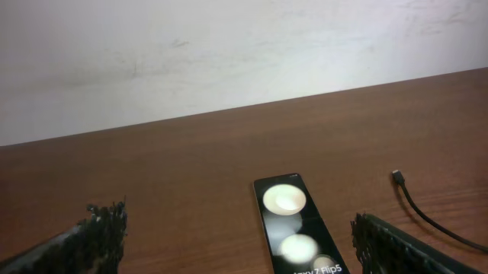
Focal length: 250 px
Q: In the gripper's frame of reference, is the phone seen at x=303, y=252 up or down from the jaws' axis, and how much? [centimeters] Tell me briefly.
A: Target offset 15.1 cm down.
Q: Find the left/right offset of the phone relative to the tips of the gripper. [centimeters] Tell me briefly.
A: From here, 6.3 cm to the right.
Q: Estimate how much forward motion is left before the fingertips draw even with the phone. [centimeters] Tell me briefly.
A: Approximately 10.9 cm.
